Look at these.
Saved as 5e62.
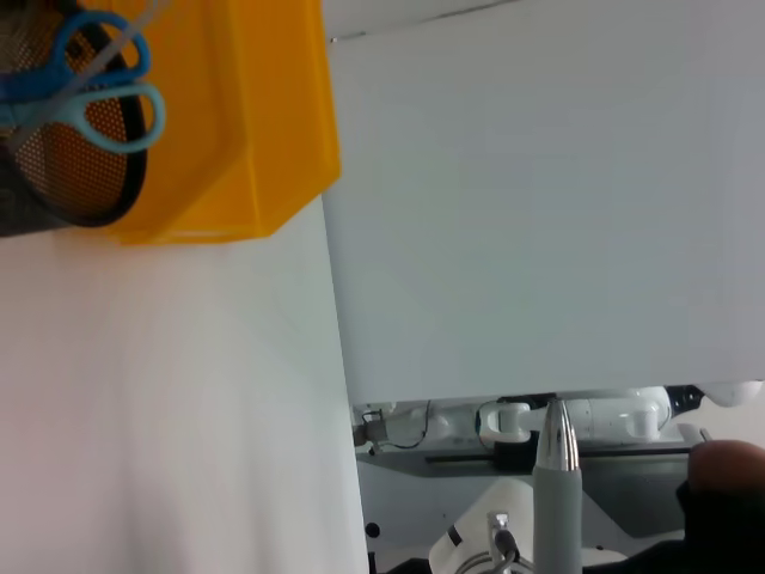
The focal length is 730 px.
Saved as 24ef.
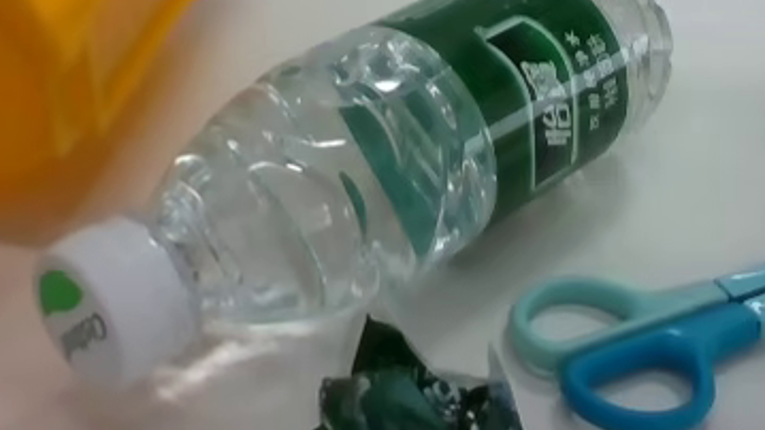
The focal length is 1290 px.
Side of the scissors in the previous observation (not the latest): left.
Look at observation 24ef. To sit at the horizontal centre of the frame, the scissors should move left.
